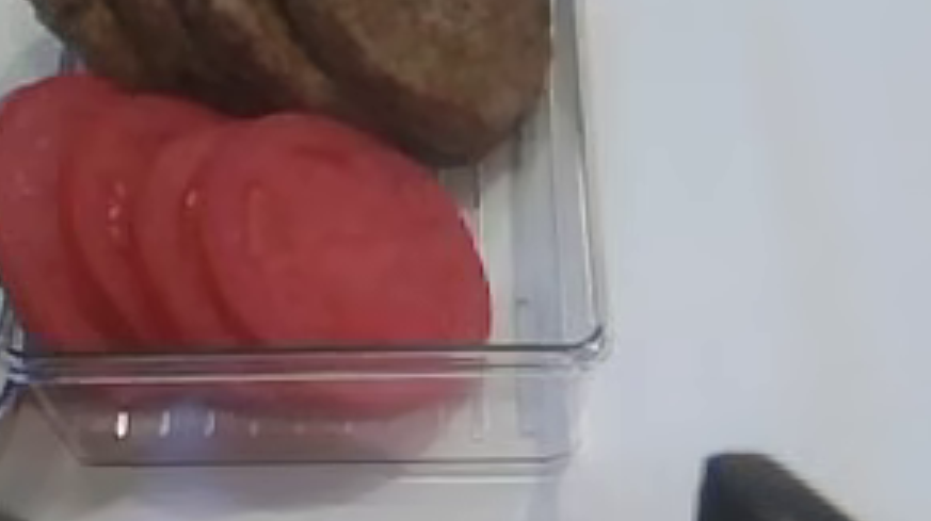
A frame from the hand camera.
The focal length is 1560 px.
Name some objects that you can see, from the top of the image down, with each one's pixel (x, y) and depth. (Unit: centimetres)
red tomato slice: [116, 148]; 36.9 cm
red tomato slice: [315, 231]; 36.9 cm
red tomato slice: [171, 263]; 34.9 cm

